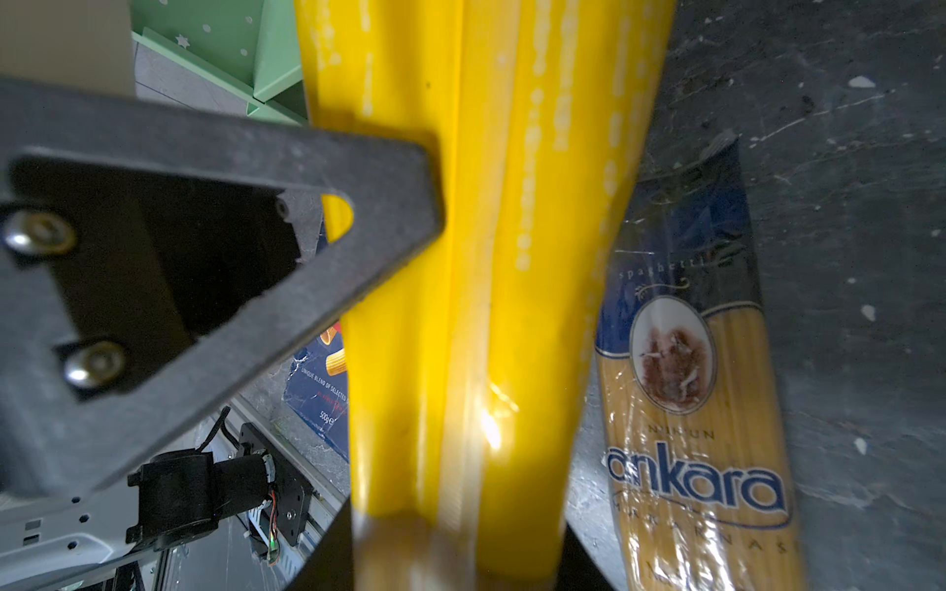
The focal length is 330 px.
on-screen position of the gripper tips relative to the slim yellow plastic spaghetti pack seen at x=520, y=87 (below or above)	below
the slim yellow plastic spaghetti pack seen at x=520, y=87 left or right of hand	right
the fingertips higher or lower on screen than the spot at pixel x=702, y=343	lower
